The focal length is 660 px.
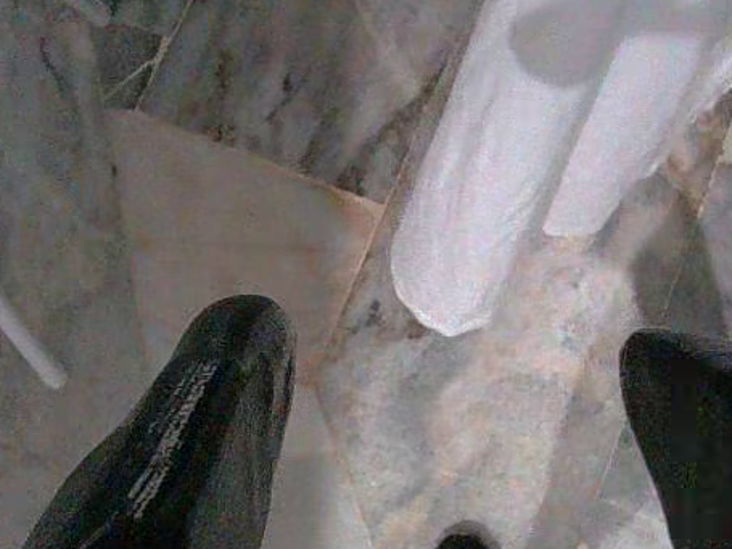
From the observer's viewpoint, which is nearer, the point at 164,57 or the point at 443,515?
the point at 443,515

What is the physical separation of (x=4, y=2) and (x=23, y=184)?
0.22 metres

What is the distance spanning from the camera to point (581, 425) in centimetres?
61.7

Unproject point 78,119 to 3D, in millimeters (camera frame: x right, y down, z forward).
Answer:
(-317, -169, 751)

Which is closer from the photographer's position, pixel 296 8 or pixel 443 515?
pixel 443 515

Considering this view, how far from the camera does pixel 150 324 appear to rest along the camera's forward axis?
2.280 ft

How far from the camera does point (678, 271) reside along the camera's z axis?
633mm

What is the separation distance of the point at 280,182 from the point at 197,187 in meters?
0.09

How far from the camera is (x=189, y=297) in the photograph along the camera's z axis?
0.70 m

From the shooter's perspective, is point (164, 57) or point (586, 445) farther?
point (164, 57)

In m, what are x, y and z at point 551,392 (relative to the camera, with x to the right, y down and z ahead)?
(0.183, 0.117, 0.627)

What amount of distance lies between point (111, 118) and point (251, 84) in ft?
0.52

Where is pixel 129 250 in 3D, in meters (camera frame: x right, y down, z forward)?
(-0.250, -0.024, 0.714)

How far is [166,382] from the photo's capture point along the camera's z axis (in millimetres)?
73

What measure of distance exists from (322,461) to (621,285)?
13.70 inches

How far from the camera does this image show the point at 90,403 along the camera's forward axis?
68.4 cm

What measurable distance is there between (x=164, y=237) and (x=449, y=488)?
1.299 feet

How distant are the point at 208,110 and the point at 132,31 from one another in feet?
0.44

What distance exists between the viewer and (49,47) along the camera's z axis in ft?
2.53

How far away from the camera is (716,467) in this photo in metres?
0.07

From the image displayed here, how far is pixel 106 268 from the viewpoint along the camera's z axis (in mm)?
713
